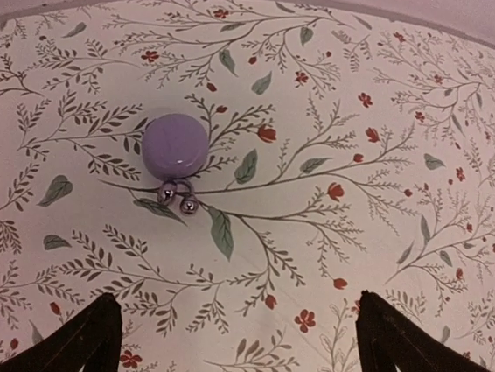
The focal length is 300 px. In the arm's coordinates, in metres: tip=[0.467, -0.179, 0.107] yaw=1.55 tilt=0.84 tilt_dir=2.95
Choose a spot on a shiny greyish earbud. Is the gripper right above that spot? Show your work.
Shiny greyish earbud: pixel (168, 189)
Where the gripper would land: (211, 293)
Gap right in the image ≈ -0.032 m
Gap up in the image ≈ 0.071 m
Image right, in the arm's axes = (cos(yaw), sin(yaw)) = (cos(1.55), sin(1.55)) = (0.021, 1.000)
Image up, in the arm's axes = (-sin(yaw), cos(yaw)) = (-1.000, 0.021)
Move = gap right * image right + gap up * image up = -0.032 * (0.021, 1.000) + 0.071 * (-1.000, 0.021) = (-0.072, -0.031) m
New position = tip + move = (0.467, -0.179) + (-0.072, -0.031) = (0.395, -0.210) m
Length of the move = sqrt((-0.072)^2 + (-0.031)^2) = 0.078 m
Lined up (within 0.02 m)? 0.078 >= 0.02, so no
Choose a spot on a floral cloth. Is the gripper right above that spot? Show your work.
Floral cloth: pixel (360, 170)
Where the gripper would land: (211, 293)
Gap right in the image ≈ 0.127 m
Gap up in the image ≈ 0.098 m
Image right, in the arm's axes = (cos(yaw), sin(yaw)) = (cos(1.55), sin(1.55)) = (0.021, 1.000)
Image up, in the arm's axes = (-sin(yaw), cos(yaw)) = (-1.000, 0.021)
Move = gap right * image right + gap up * image up = 0.127 * (0.021, 1.000) + 0.098 * (-1.000, 0.021) = (-0.095, 0.129) m
New position = tip + move = (0.467, -0.179) + (-0.095, 0.129) = (0.372, -0.050) m
Length of the move = sqrt((-0.095)^2 + 0.129^2) = 0.160 m
Lined up (within 0.02 m)? 0.160 >= 0.02, so no
